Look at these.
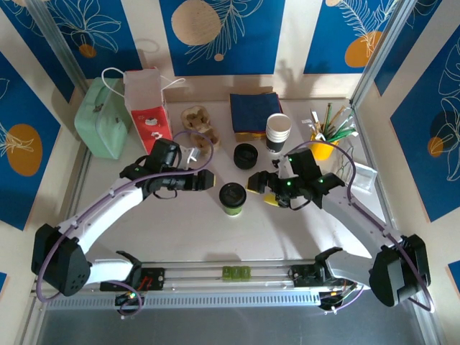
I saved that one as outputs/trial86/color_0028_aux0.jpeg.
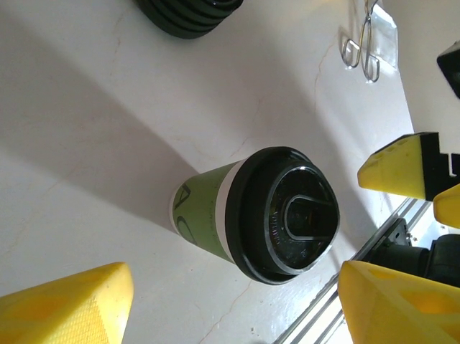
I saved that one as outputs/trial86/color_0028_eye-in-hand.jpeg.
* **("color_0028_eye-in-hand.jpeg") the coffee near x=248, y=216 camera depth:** 16.0 centimetres
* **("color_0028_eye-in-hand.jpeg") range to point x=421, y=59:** 58.7 centimetres
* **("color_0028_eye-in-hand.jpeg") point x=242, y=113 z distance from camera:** 31.7 centimetres
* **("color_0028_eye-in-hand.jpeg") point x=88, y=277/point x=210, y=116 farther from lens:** point x=210, y=116
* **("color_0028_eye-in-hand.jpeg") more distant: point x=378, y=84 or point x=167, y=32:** point x=378, y=84
